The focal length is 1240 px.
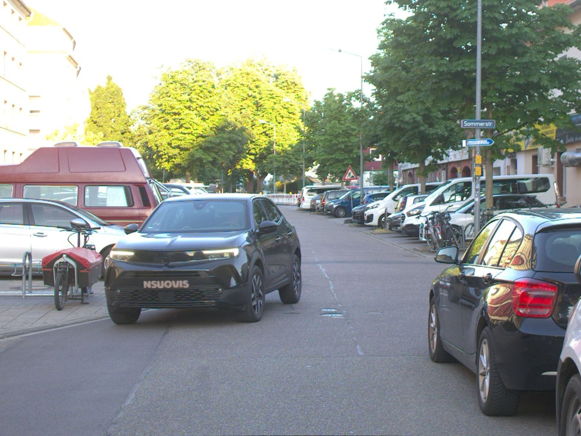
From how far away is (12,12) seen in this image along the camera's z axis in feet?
246

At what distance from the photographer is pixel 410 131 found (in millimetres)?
48145

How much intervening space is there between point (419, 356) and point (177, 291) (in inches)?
143

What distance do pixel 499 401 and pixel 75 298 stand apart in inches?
367

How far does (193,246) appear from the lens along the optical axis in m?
14.4

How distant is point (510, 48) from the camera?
3201cm

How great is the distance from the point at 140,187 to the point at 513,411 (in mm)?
17066

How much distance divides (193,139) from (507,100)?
158 feet

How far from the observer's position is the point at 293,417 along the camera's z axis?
8.68m

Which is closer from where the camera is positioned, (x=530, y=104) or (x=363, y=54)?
(x=530, y=104)

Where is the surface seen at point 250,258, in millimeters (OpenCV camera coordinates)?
(-466, 462, 14446)

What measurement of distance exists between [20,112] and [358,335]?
6755 cm

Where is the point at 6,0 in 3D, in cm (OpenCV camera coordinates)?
(-1654, -1257, 7258)

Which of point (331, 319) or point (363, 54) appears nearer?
point (331, 319)

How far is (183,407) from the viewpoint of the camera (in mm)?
8999

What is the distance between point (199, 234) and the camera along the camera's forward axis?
15.1 m

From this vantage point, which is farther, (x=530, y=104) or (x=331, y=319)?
(x=530, y=104)

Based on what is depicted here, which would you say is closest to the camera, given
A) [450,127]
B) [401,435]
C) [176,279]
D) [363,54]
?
[401,435]

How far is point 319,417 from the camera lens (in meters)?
8.68

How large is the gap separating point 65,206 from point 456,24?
45.3 ft

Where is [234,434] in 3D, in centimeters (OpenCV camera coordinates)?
(-36, 138, 799)

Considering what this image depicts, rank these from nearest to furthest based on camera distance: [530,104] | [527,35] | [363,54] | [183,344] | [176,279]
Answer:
1. [183,344]
2. [176,279]
3. [527,35]
4. [530,104]
5. [363,54]

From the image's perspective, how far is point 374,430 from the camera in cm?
820
